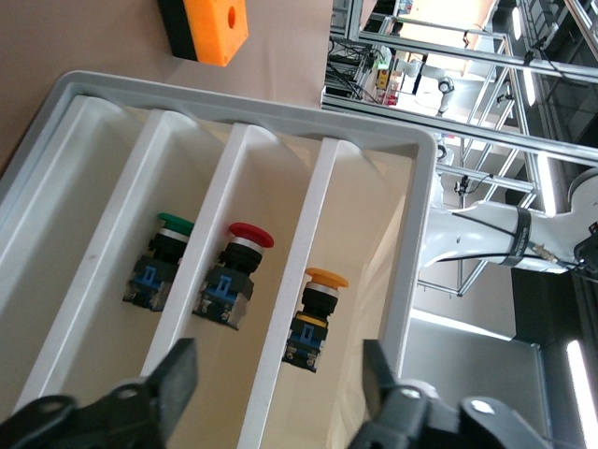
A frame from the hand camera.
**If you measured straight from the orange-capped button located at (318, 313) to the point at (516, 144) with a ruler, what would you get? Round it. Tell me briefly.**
I get 121 centimeters.

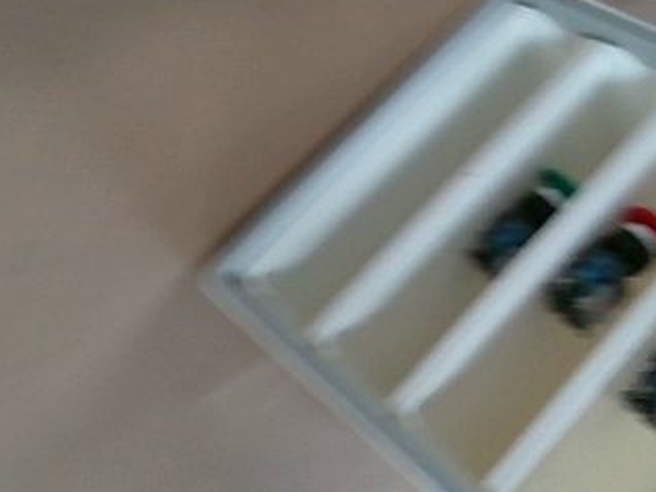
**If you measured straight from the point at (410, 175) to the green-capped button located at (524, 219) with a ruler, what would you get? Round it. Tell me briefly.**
I get 8 centimeters.

